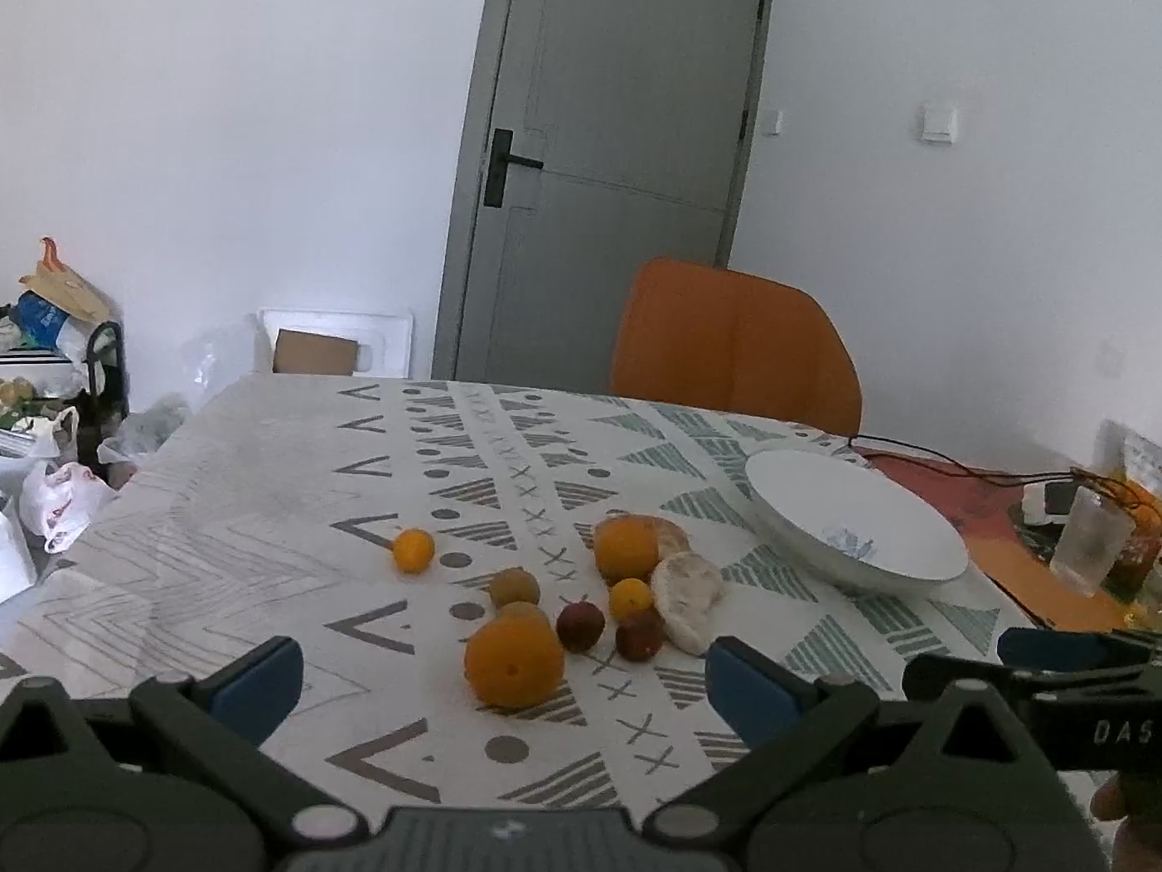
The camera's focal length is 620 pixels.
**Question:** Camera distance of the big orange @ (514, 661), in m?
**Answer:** 0.258

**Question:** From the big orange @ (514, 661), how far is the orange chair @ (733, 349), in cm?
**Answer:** 86.6

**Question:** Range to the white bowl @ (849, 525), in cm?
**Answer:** 48.0

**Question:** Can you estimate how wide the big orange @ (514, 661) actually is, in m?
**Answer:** 0.044

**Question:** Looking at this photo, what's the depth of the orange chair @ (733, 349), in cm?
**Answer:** 97.0

